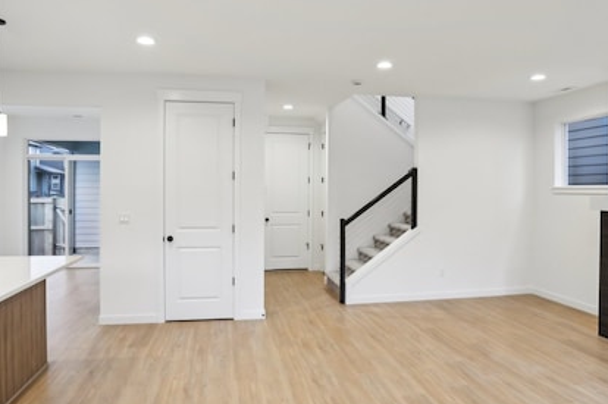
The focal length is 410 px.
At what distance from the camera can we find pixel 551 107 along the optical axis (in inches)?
211

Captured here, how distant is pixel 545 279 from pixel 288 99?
4226mm

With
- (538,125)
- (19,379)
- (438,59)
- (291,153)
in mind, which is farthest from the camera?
(291,153)

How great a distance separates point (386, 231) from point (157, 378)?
415 centimetres

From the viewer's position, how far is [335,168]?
639cm

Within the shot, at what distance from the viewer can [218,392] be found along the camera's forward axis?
2.91 metres

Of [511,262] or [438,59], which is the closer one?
[438,59]

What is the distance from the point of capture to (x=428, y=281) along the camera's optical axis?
5.44 metres

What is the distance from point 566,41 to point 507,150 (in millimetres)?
2424

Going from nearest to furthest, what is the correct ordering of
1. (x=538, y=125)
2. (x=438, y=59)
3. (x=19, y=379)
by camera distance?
1. (x=19, y=379)
2. (x=438, y=59)
3. (x=538, y=125)

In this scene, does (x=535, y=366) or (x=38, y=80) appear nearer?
(x=535, y=366)

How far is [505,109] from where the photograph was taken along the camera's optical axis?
221 inches

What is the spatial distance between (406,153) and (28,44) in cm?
516

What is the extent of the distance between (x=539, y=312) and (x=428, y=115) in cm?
276

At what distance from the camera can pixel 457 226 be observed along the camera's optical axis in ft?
18.1

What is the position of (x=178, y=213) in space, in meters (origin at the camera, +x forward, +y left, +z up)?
(4.44, 1.37, -0.12)

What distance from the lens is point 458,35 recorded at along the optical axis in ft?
10.6

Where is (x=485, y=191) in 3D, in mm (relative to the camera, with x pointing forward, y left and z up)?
(5582, -2473, 148)

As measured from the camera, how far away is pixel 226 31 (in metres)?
3.12

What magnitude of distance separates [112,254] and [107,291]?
39 cm

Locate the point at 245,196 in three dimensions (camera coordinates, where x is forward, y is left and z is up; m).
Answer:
(4.52, 0.64, 0.07)

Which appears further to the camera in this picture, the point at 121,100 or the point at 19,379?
the point at 121,100

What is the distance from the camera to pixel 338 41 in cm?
334
